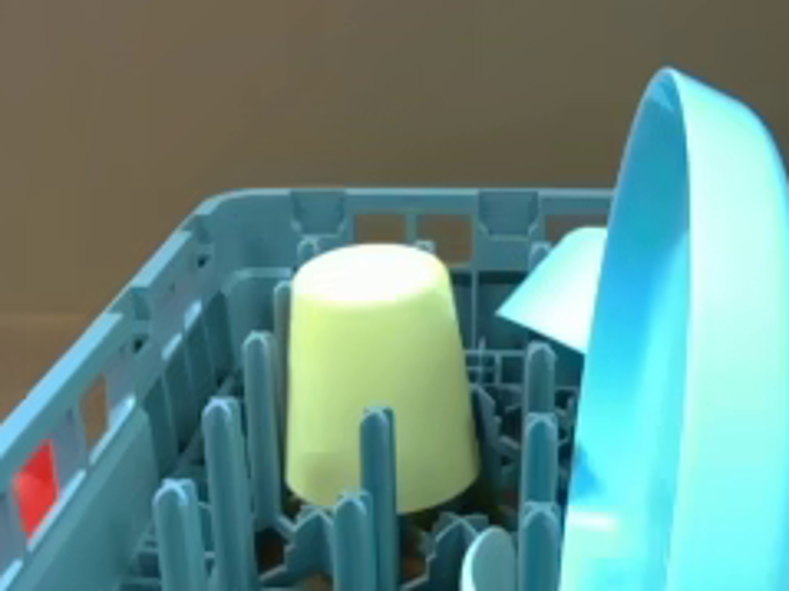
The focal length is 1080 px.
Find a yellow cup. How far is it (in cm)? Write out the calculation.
Pixel: (377, 358)
Opposite edges: (288, 378), (467, 378)
Size in pixels = 467 - 288 = 179 px
True size ≈ 6.5 cm
Distance = focal length * true size / size in pixels = 1080 * 6.5 / 179 = 39.2 cm
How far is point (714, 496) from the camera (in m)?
0.167
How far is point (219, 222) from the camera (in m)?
0.518
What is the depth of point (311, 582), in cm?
40.3
